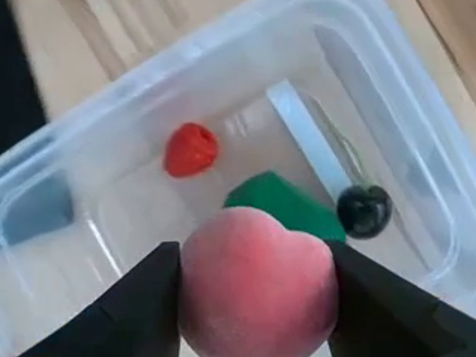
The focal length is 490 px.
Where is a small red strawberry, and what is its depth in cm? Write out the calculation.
Location: (192, 147)
Endpoints: (168, 174), (211, 130)
Apparent size = √((211 − 168)² + (174 − 130)²) = 62 px
True size ≈ 2.9 cm
Distance = focal length × true size / apparent size = 490 × 2.9 / 62 = 22.9 cm
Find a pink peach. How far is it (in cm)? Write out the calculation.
Location: (257, 290)
Endpoints: (181, 293), (337, 296)
Apparent size = √((337 − 181)² + (296 − 293)²) = 156 px
True size ≈ 2.9 cm
Distance = focal length × true size / apparent size = 490 × 2.9 / 156 = 9.1 cm
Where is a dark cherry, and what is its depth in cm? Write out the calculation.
Location: (364, 213)
Endpoints: (337, 212), (391, 212)
Apparent size = 391 − 337 = 54 px
True size ≈ 2.3 cm
Distance = focal length × true size / apparent size = 490 × 2.3 / 54 = 20.9 cm
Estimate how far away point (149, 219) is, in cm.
25.3
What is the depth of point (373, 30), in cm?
14.8
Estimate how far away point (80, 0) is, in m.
0.25
